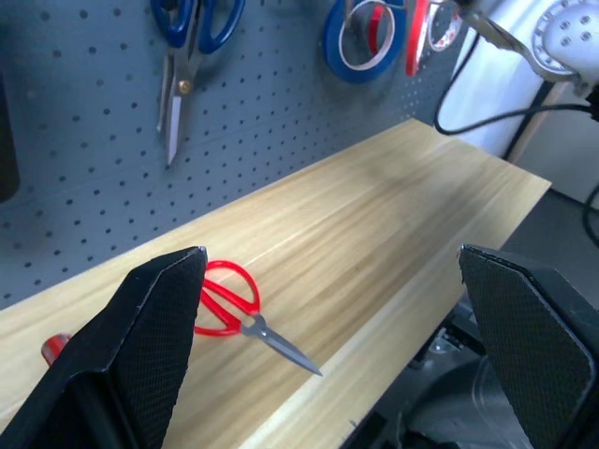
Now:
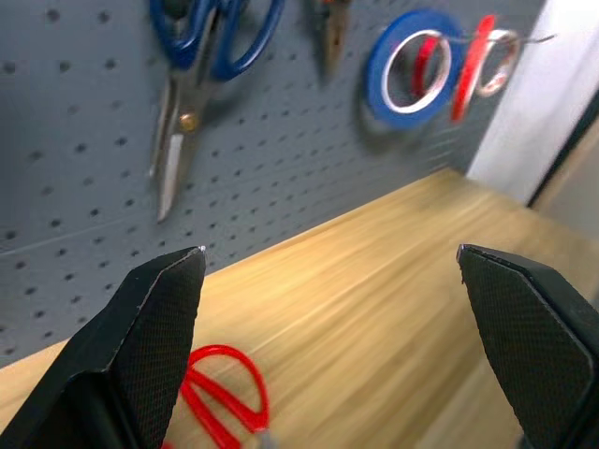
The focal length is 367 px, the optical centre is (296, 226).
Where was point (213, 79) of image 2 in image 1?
[200, 52]
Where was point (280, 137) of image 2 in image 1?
[256, 96]
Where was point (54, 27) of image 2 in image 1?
[85, 23]
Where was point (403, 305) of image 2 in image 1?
[366, 229]
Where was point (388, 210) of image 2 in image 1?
[357, 156]
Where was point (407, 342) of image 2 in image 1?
[367, 255]
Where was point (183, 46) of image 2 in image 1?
[178, 29]
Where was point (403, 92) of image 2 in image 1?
[359, 52]
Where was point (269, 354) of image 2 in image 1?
[259, 265]
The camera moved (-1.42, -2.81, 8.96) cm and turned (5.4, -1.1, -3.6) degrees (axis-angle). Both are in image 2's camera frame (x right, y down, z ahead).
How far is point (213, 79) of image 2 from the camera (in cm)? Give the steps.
Same point in image 1: (200, 52)
Lens distortion: small
Corrected for the turn = (200, 52) rotated by (-5.4, 1.1, 3.6) degrees = (221, 88)
Parallax in y = 88 - 79 = 9 px, too small to triangulate
Depth ≈ 22.3 cm
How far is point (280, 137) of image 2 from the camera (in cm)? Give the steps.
Same point in image 1: (256, 96)
Lens distortion: small
Corrected for the turn = (256, 96) rotated by (-5.4, 1.1, 3.6) degrees = (271, 132)
Parallax in x = 271 - 280 = -9 px, too small to triangulate
Depth ≈ 33.4 cm
